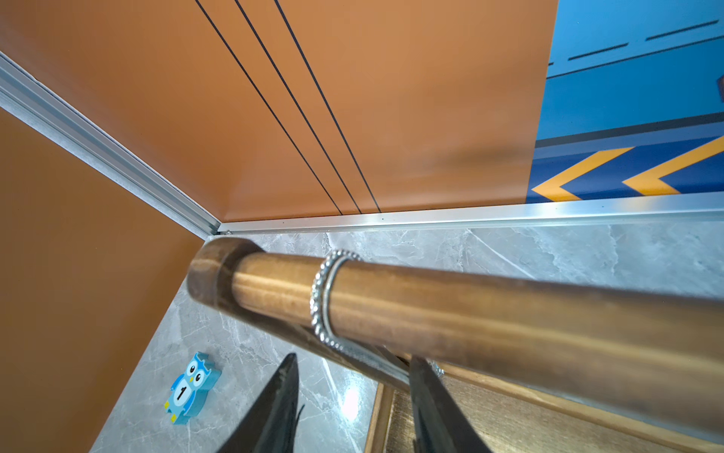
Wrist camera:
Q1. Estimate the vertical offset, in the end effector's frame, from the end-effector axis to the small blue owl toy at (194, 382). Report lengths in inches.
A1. down by 9.7

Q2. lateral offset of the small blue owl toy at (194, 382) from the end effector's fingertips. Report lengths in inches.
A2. left by 8.5

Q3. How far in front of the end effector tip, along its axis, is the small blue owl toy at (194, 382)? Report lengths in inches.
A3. 5.9

